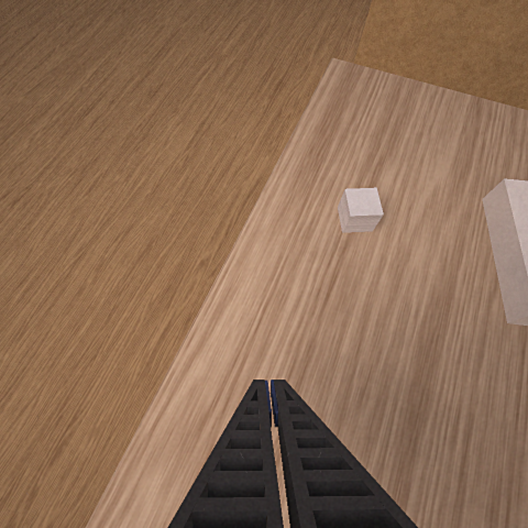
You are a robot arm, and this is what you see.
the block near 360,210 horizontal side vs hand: right
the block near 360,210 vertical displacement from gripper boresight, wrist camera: 6cm up
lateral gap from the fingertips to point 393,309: 10cm right
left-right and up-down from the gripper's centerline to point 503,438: 16cm right, 8cm down
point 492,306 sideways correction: 18cm right
